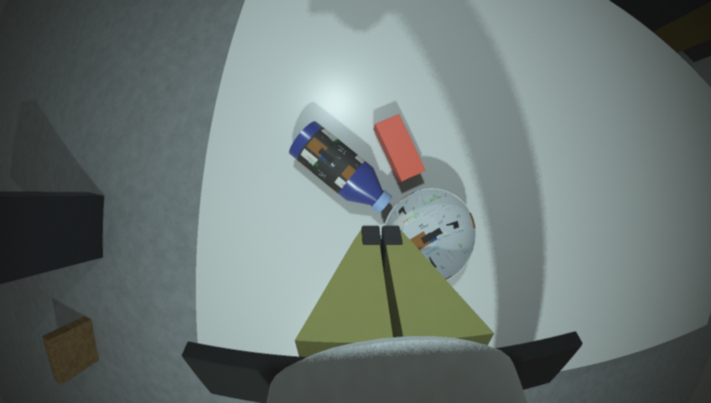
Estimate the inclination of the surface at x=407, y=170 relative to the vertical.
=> 90 degrees.
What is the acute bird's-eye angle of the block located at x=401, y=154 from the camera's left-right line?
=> 66 degrees.
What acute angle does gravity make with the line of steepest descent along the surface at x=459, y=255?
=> 25 degrees.
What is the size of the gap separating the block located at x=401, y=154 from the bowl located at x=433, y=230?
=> 2 centimetres.
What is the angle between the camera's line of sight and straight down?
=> 1 degree.
